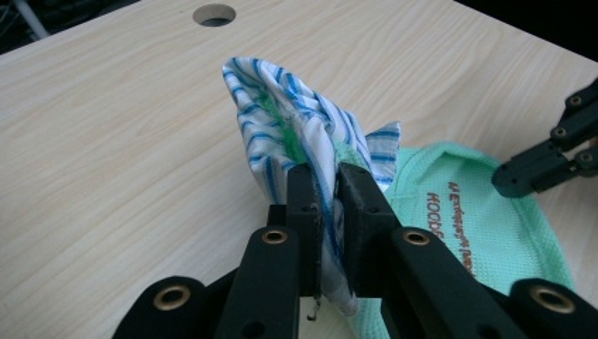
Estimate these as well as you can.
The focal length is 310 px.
<question>If you measured from the camera, how much farther would the spot at pixel (452,20) be than the spot at pixel (251,180)?</question>
<answer>by 143 mm</answer>
<question>How much extra distance from the camera does the spot at pixel (425,84) have compared with the spot at pixel (569,144)?</question>
<answer>The spot at pixel (425,84) is 111 mm farther back.</answer>
<question>How far away does the spot at pixel (433,41) sit from the point where this was shot?</question>
<answer>Depth: 351 mm.</answer>
